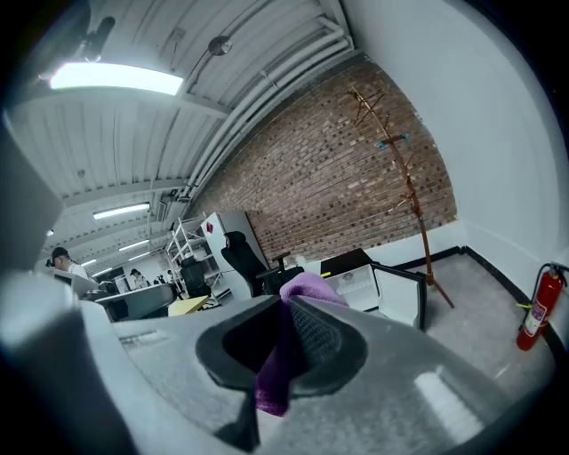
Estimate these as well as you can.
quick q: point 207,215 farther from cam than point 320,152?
Yes
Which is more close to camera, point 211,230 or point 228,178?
Point 211,230, it seems.
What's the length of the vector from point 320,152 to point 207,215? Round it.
I get 2.7 m.
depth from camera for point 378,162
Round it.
1.1 m, roughly.
